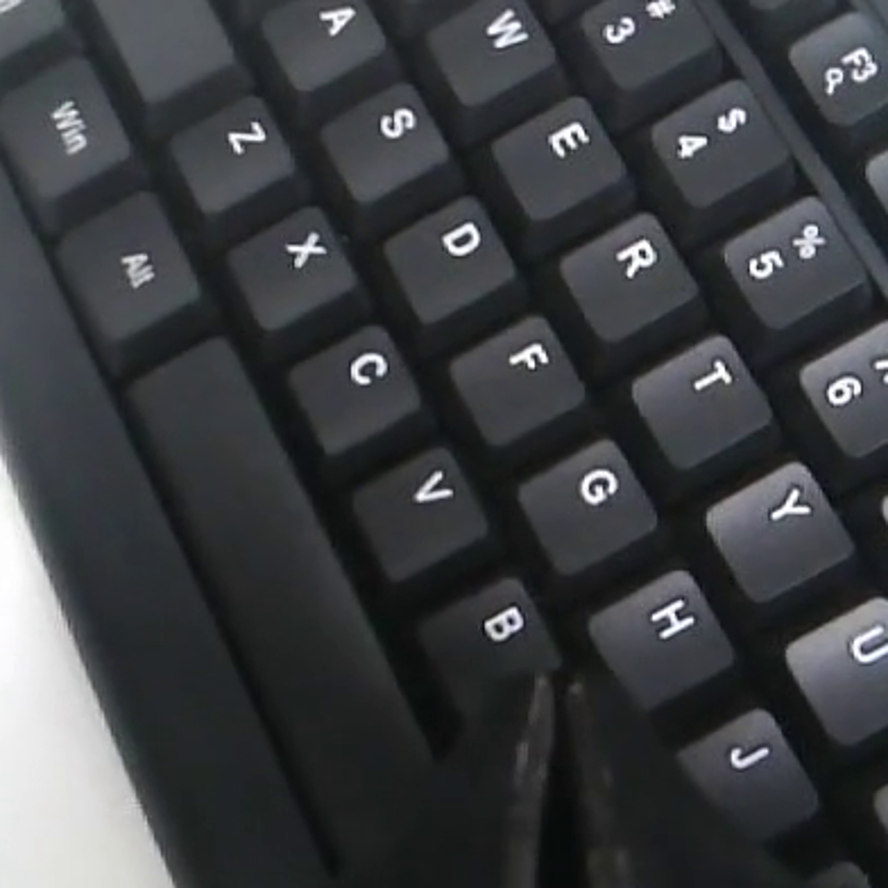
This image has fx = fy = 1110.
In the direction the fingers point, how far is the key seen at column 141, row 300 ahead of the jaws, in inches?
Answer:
2.0
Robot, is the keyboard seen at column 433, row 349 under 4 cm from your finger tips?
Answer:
No.
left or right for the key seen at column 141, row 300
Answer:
left
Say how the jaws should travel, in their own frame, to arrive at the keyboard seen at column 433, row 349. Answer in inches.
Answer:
left 0.6; up 1.6; forward 1.7
